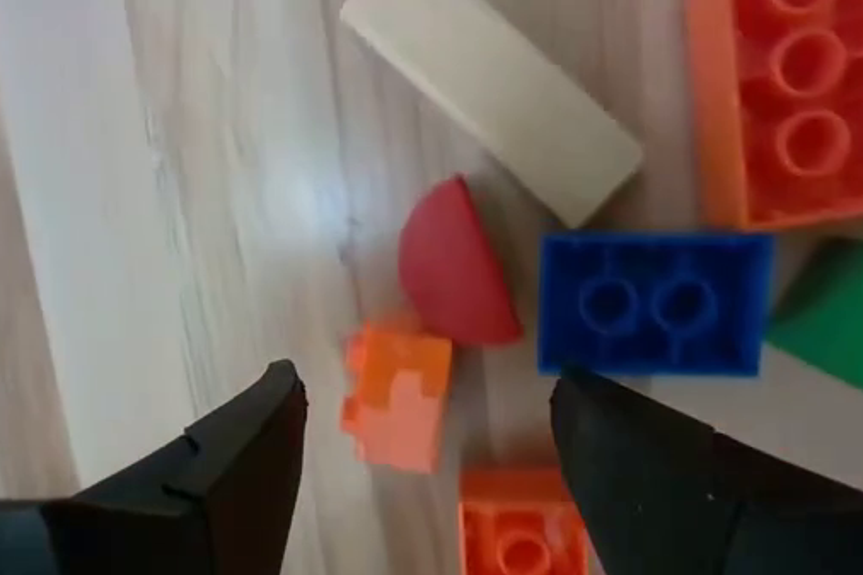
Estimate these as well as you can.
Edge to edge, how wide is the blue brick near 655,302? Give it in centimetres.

3.1 centimetres

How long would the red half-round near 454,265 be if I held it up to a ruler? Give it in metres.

0.034 metres

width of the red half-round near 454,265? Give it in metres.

0.022 metres

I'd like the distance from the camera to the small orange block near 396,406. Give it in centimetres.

12.3 centimetres

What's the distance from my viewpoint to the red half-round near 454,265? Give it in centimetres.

11.6 centimetres

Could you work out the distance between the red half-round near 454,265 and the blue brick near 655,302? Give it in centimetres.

4.6 centimetres

